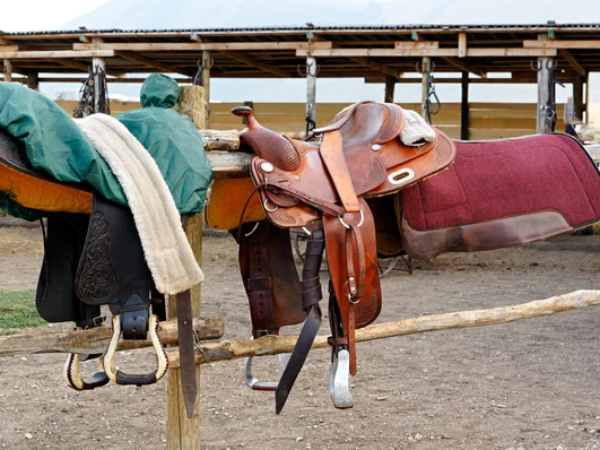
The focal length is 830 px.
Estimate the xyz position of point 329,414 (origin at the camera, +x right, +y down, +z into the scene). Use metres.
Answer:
(0.16, 1.01, 4.45)

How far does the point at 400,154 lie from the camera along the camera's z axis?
2.73 m

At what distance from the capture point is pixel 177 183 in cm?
239

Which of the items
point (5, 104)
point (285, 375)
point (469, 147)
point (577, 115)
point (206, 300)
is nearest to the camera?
point (5, 104)

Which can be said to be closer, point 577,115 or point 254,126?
point 254,126

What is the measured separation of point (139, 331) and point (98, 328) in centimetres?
55

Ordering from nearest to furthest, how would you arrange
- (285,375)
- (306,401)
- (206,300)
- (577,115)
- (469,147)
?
(285,375) → (469,147) → (306,401) → (206,300) → (577,115)

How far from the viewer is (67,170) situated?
2.17m

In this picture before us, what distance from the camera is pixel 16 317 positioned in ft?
21.3

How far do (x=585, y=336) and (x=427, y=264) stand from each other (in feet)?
12.6

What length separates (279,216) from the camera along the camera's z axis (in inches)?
99.1

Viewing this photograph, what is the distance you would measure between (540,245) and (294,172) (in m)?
8.93

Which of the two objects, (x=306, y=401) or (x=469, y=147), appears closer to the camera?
(x=469, y=147)

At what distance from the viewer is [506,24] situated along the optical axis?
9881mm

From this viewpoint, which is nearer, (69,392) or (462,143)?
(462,143)

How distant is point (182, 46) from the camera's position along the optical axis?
36.4 ft

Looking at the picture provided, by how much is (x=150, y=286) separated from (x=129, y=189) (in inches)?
13.6

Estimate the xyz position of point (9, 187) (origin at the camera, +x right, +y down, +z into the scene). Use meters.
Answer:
(-0.83, -0.11, 2.40)

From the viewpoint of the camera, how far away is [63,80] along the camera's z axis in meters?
16.0

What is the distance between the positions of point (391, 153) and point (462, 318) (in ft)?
3.57

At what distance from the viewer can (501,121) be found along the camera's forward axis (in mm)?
12544

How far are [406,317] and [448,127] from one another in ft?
20.9

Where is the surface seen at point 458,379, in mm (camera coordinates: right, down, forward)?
(981, 957, 5140)
